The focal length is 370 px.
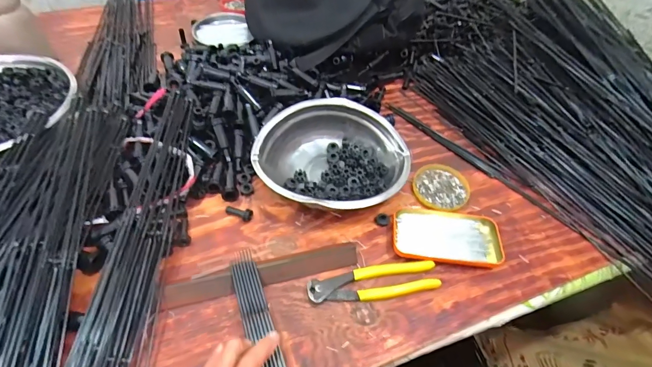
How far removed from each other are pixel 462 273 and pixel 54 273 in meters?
0.488

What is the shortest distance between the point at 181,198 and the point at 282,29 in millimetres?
409

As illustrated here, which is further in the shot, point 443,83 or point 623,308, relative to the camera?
point 623,308

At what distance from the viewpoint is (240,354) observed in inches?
14.78

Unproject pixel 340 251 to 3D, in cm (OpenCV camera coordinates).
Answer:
(2.0, 9.0, 50.0)

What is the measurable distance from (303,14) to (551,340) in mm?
1036

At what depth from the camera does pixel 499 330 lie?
108.9cm

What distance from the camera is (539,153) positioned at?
615 millimetres

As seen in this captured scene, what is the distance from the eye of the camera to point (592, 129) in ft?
1.992

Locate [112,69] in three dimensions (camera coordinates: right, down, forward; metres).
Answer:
(-0.407, -0.218, 0.715)

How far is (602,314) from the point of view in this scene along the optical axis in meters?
0.957

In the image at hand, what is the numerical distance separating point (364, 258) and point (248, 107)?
0.302 meters

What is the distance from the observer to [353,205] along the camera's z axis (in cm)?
50.6

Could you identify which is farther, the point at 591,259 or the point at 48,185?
the point at 591,259

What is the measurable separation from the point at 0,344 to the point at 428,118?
2.173 feet

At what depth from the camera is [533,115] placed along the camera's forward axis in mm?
638

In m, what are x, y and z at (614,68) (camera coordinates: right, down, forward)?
(0.489, -0.196, 0.635)

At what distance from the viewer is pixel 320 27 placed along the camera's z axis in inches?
27.55

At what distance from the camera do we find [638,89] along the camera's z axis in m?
0.615

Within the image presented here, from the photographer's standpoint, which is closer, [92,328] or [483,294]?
[92,328]

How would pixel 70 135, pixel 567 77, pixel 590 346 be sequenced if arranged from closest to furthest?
1. pixel 70 135
2. pixel 567 77
3. pixel 590 346

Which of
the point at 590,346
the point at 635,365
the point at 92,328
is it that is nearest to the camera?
the point at 92,328

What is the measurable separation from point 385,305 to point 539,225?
27.5 centimetres
